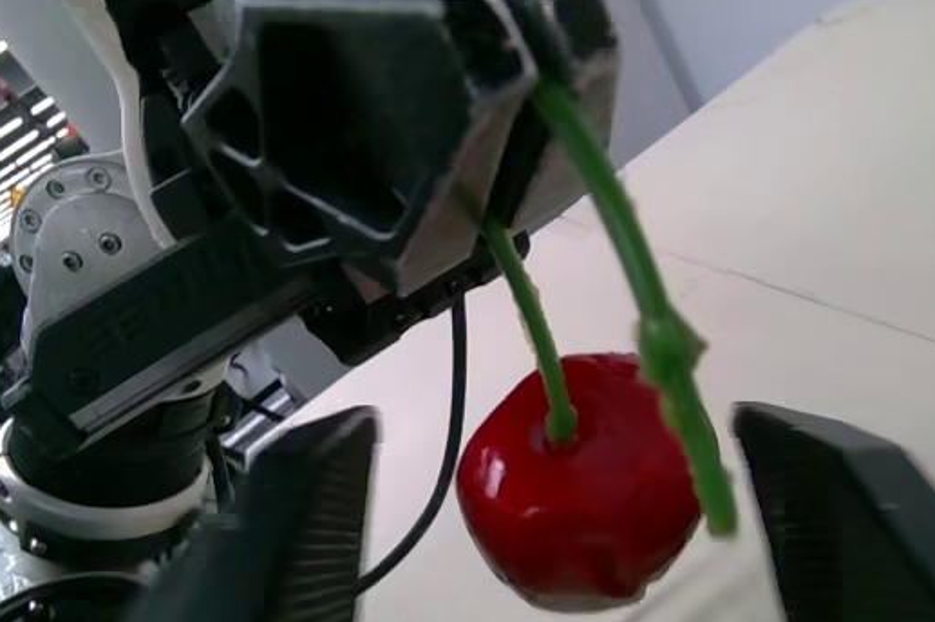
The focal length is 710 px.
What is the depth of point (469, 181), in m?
0.067
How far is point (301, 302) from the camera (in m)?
0.109
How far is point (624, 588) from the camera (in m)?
0.089
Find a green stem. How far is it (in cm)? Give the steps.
Position in the image: (561, 414)
Edge pixels: (500, 224), (567, 442)
Span in pixels = √((567 - 500)² + (442 - 224)²) = 228 px
Real span ≈ 2.9 cm
Distance = focal length · real span / span in pixels = 710 · 2.9 / 228 = 9.0 cm
